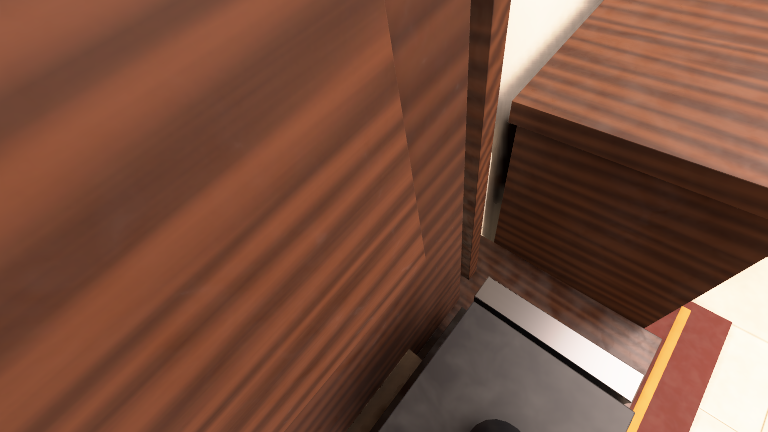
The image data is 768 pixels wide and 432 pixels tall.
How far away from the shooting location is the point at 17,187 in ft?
0.42

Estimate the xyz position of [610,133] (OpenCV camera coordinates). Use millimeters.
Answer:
(348, -127, 513)

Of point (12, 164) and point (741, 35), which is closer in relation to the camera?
point (12, 164)

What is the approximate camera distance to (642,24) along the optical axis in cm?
64.4

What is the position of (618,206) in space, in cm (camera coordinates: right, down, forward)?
(43.7, -1.8, 62.3)

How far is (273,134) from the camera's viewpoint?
0.665ft

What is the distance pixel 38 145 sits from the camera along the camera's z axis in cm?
12.6

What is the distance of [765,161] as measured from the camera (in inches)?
17.45

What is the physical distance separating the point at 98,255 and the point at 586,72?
71.8 cm

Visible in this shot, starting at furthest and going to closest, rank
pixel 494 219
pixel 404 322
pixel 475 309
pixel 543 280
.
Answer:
pixel 494 219, pixel 543 280, pixel 404 322, pixel 475 309

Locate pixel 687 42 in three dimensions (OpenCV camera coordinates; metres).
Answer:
(0.540, -0.309, 0.594)

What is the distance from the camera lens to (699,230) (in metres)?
0.55

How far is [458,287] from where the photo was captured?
2.854ft

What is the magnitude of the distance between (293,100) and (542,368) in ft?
1.51

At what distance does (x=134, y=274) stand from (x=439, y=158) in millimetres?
329

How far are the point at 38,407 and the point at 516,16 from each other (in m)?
0.68

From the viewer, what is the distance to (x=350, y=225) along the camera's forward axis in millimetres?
316

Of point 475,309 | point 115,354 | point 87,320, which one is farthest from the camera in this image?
point 475,309

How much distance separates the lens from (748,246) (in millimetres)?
513

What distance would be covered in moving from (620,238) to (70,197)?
813 millimetres

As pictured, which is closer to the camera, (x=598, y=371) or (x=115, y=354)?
(x=115, y=354)

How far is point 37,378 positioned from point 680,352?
6.938 feet

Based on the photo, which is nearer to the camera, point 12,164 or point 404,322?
point 12,164
